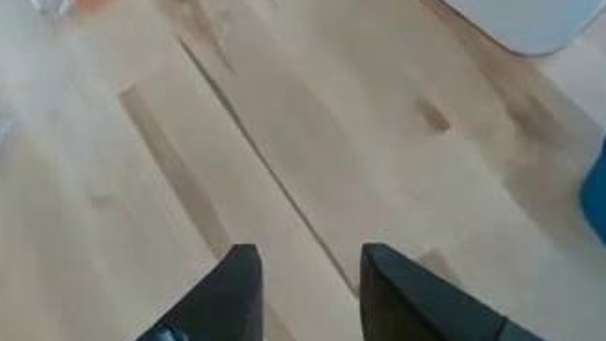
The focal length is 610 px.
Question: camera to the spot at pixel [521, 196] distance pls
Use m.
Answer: That's 0.289 meters.

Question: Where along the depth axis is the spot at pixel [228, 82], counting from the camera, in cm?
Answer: Looks like 31.6 centimeters.

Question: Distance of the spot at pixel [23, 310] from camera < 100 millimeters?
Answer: No.

